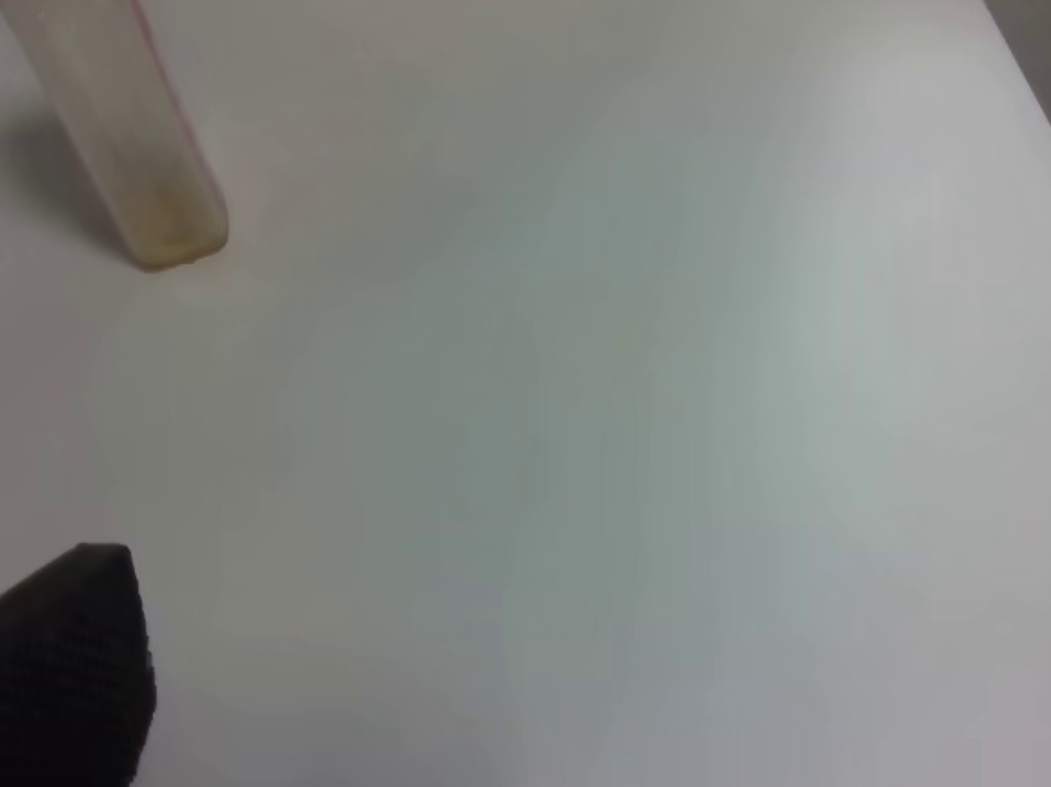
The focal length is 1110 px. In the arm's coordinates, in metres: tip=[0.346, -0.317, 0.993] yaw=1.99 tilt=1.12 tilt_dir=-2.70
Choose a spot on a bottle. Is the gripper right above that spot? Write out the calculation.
Bottle: pixel (119, 95)
Where the gripper would land: below the picture
Gap right in the picture ≈ -0.162 m
Gap up in the picture ≈ 0.275 m
Picture right, in the arm's axes = (cos(yaw), sin(yaw)) = (cos(1.99), sin(1.99)) = (-0.407, 0.913)
Picture up, in the arm's axes = (-sin(yaw), cos(yaw)) = (-0.913, -0.407)
Move = gap right * picture right + gap up * picture up = -0.162 * (-0.407, 0.913) + 0.275 * (-0.913, -0.407) = (-0.185, -0.260) m
Target = tip + move = (0.346, -0.317) + (-0.185, -0.260) = (0.161, -0.577) m
Length of the move = sqrt((-0.185)^2 + (-0.260)^2) = 0.319 m
Lined up (within 0.02 m)? 0.319 >= 0.02, so no
